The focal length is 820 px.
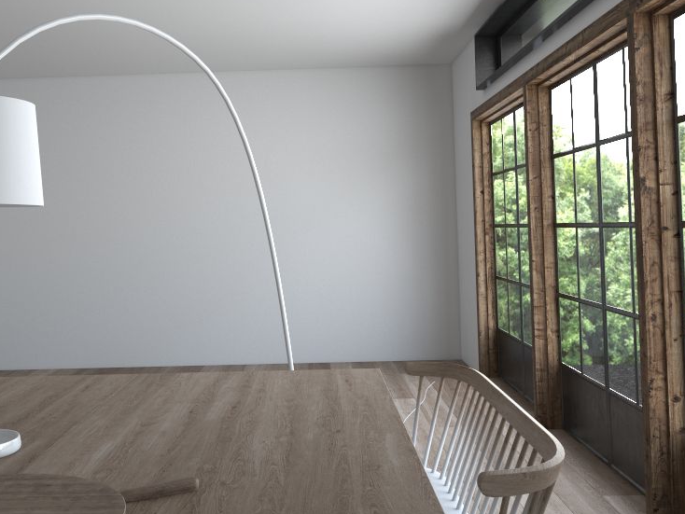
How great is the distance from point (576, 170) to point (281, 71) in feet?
12.7

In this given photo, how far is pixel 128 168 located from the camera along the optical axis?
789 cm

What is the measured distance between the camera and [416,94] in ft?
26.1

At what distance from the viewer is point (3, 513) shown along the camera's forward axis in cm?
159

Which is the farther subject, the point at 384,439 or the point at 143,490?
the point at 384,439

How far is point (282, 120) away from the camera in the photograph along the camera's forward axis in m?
7.92

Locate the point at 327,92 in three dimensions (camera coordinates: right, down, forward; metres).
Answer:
(-0.15, -1.59, 7.92)

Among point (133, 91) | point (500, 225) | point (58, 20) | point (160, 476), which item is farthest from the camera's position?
point (133, 91)

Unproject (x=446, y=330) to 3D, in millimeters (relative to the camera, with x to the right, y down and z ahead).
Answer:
(992, 698, 8042)

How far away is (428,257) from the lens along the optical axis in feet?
26.3

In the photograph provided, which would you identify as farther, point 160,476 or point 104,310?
point 104,310

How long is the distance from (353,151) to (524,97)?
2859 millimetres

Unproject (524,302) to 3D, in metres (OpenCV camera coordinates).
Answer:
(1.32, 0.33, 6.13)

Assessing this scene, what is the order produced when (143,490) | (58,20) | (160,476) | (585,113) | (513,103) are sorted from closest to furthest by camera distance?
(143,490), (160,476), (58,20), (585,113), (513,103)

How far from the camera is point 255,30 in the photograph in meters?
6.27

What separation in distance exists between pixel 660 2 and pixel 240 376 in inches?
87.8

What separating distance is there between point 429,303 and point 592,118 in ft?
12.3

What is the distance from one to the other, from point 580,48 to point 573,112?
2.18 feet

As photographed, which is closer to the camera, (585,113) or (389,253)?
(585,113)

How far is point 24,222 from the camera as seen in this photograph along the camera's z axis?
25.8 ft

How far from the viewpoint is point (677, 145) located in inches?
137

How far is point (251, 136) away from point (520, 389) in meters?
3.45

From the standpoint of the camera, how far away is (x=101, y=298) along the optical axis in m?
7.92
